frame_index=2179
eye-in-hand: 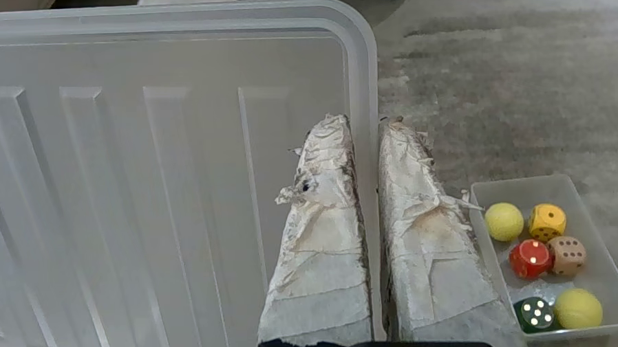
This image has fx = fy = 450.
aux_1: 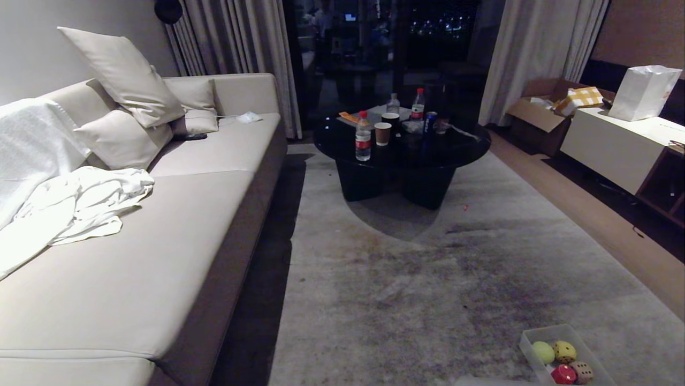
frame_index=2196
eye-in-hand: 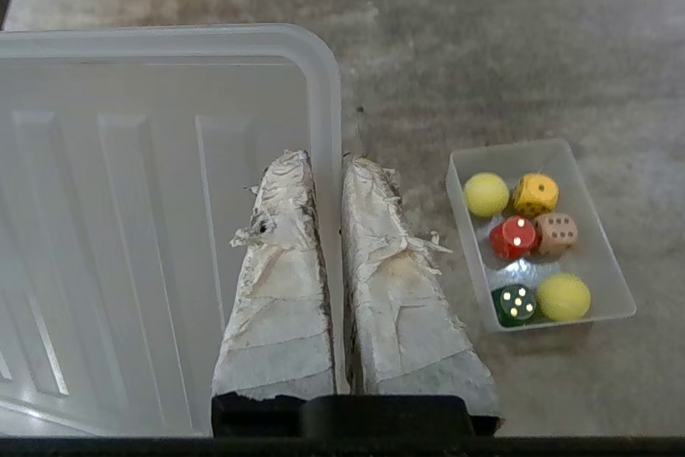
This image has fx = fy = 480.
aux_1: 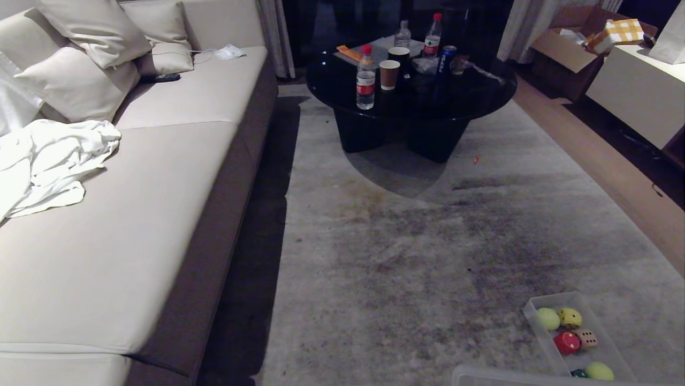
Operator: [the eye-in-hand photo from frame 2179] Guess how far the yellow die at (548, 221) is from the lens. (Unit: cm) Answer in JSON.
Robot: {"estimate_cm": 76.0}
